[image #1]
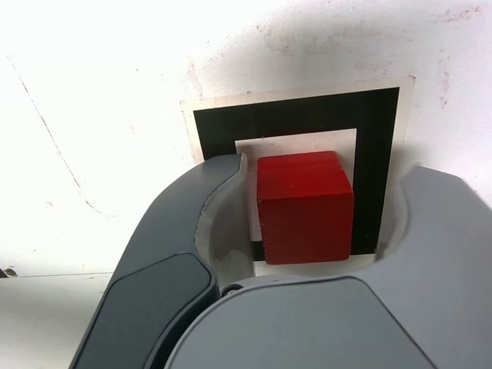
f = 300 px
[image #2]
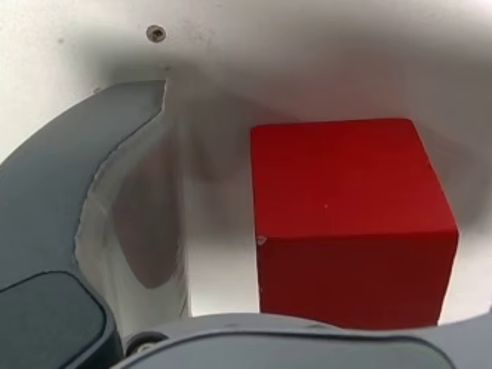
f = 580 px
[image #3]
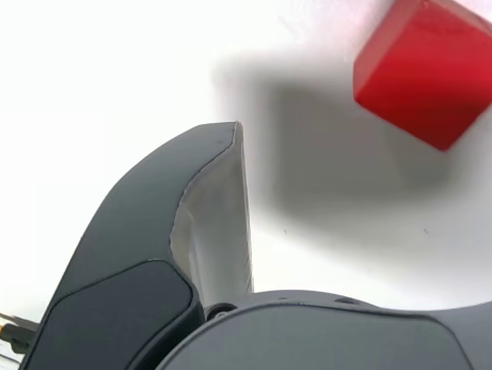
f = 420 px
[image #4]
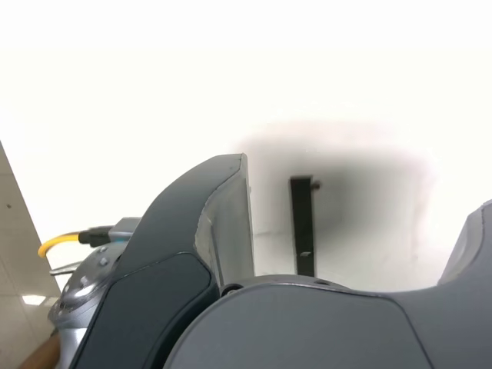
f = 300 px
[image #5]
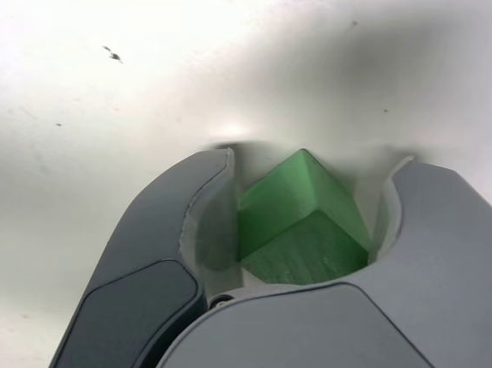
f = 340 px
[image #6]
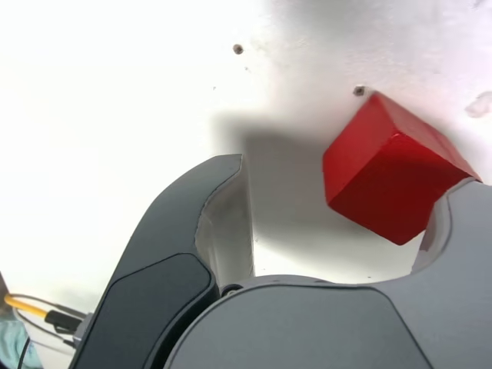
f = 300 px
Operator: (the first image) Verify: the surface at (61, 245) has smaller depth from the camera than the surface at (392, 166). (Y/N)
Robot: N
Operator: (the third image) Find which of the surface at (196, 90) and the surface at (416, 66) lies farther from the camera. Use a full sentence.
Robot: Comparing the surface at (196, 90) with the surface at (416, 66), the object at greater depth is the surface at (196, 90).
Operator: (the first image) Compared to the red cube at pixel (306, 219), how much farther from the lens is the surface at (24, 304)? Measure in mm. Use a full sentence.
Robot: The distance from the camera to the surface at (24, 304) exceeds that to the red cube at pixel (306, 219) by 110 millimeters.
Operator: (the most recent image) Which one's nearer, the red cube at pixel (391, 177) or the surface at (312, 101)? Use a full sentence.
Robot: Of the red cube at pixel (391, 177) and the surface at (312, 101), the lower depth value goes to the red cube at pixel (391, 177).
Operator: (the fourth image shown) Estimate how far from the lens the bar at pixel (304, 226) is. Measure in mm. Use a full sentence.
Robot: The camera is separated from the bar at pixel (304, 226) by 287 millimeters.
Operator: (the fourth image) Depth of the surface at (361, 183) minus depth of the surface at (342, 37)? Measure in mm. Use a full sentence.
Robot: The depth gap between the surface at (342, 37) and the farther surface at (361, 183) is 41 millimeters.
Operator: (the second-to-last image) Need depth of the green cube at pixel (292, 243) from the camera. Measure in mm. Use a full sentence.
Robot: Measured from the camera, the green cube at pixel (292, 243) is 115 millimeters away.
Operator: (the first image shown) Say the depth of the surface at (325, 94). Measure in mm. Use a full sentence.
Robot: The surface at (325, 94) lies at roughly 140 millimeters from the camera.
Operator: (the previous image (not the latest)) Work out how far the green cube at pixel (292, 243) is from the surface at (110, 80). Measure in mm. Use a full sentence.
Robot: Measured in 3D, the distance from the green cube at pixel (292, 243) to the surface at (110, 80) is 97 millimeters.
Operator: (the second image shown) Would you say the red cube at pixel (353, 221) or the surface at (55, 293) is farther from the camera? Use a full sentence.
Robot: Of the red cube at pixel (353, 221) and the surface at (55, 293), the camera is farther from the red cube at pixel (353, 221).
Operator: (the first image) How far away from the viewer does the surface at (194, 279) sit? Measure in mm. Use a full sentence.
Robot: The surface at (194, 279) has a depth from the camera of 70 millimeters.
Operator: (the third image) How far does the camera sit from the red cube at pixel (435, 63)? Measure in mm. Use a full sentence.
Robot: The estimated depth of the red cube at pixel (435, 63) from the camera is 134 millimeters.
